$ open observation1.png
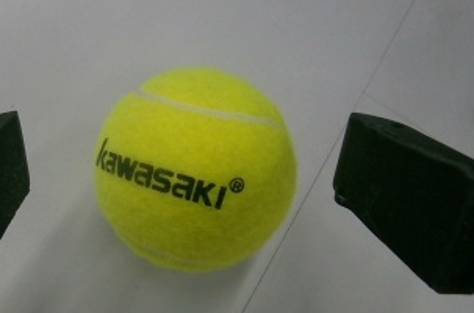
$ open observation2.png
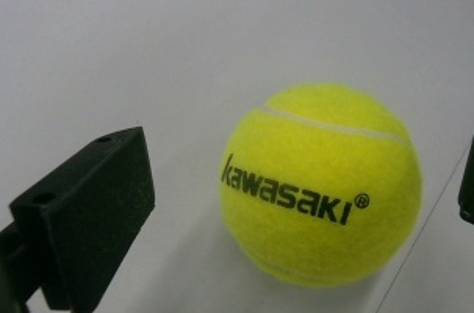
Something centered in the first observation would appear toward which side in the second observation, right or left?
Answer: right
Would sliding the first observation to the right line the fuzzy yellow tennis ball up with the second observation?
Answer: yes
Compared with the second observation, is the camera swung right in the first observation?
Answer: yes
